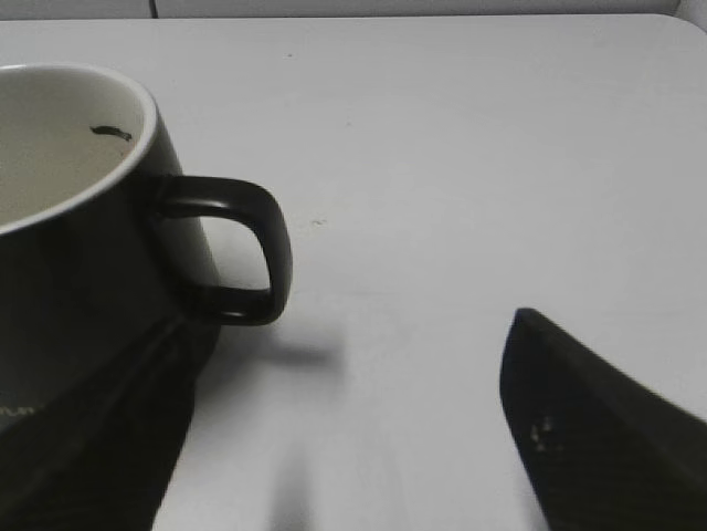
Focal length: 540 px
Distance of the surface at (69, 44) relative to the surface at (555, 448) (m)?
0.381 meters.
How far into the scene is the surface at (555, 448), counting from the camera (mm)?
98 millimeters.
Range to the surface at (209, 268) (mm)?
181 millimeters.
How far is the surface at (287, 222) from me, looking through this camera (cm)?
24.3 centimeters.
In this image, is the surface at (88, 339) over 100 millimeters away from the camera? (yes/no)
Yes.
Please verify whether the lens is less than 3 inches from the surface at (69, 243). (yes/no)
No.
